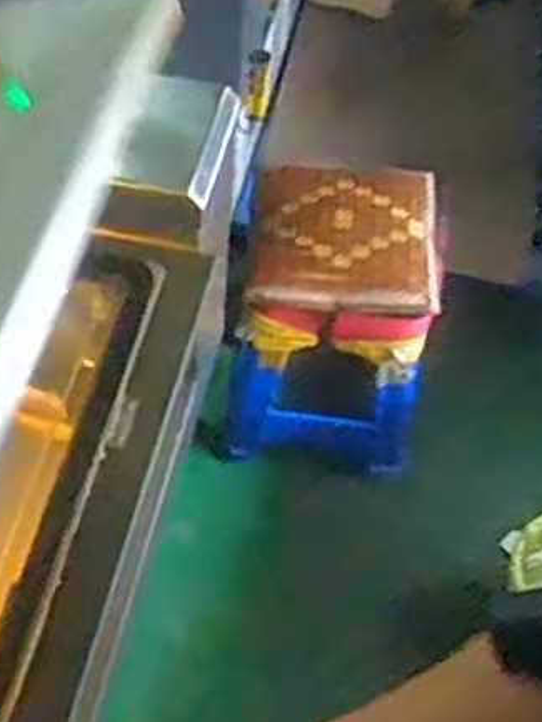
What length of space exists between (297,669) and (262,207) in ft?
2.716

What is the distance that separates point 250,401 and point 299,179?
1.464 feet

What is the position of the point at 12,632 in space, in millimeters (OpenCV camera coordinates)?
(-195, 206, 681)

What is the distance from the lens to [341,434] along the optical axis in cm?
190.4

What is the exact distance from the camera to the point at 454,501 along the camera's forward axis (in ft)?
6.847

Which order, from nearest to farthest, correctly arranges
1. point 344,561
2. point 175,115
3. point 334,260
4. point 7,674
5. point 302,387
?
1. point 7,674
2. point 175,115
3. point 334,260
4. point 302,387
5. point 344,561

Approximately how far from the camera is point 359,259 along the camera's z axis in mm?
1578

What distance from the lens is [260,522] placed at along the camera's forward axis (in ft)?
6.630

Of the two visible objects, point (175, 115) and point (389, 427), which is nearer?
point (175, 115)

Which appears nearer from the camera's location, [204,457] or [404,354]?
[404,354]

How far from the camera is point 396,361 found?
5.709ft

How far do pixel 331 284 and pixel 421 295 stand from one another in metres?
0.147

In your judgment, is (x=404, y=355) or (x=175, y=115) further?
(x=404, y=355)

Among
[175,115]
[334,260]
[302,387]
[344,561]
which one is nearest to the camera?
[175,115]

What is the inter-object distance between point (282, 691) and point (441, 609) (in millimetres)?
405

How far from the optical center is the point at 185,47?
1537mm

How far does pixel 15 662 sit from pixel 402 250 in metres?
1.119

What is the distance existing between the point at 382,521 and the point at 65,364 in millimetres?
1208

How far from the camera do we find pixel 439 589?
1.875 metres

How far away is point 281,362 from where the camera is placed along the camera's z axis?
1781mm

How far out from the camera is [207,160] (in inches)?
37.84

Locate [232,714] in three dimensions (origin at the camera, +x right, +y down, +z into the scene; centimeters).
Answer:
(-6.5, 59.3, 154.5)

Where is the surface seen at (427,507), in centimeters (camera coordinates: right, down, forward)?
(32.0, 31.0, 200.4)
